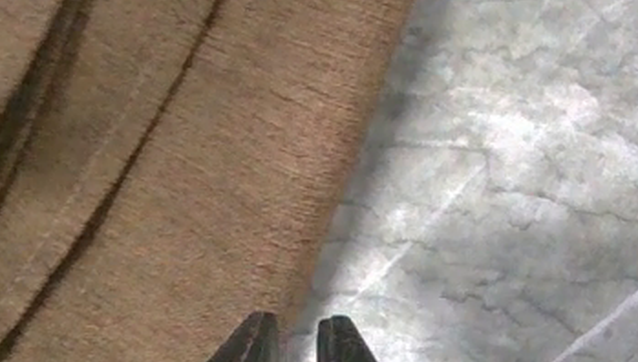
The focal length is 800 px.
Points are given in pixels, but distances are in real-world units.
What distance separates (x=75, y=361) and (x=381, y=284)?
0.080 m

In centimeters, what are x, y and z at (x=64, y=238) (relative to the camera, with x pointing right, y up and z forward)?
(-6.4, -1.5, 19.9)

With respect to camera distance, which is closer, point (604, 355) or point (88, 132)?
point (604, 355)

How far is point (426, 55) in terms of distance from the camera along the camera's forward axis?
18.0cm

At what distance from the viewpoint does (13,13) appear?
20.6 cm

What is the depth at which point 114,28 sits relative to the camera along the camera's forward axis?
20.1cm

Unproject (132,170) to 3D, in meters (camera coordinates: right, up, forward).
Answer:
(-0.046, 0.002, 0.199)

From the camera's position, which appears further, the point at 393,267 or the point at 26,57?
the point at 26,57

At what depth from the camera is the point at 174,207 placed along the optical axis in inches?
7.52

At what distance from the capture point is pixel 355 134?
17.5cm

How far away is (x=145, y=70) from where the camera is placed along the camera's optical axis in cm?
19.7

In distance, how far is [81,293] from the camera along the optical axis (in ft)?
0.656

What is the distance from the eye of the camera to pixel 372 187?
185 millimetres

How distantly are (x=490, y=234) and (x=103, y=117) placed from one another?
100mm

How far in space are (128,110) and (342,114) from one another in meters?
0.058

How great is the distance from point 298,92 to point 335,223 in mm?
32

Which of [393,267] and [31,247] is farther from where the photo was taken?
[31,247]

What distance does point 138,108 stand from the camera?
19.7cm

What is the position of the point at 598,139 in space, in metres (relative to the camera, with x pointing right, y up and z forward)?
(0.059, 0.009, 0.168)

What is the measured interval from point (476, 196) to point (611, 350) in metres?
0.044

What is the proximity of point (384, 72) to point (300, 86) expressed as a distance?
19mm
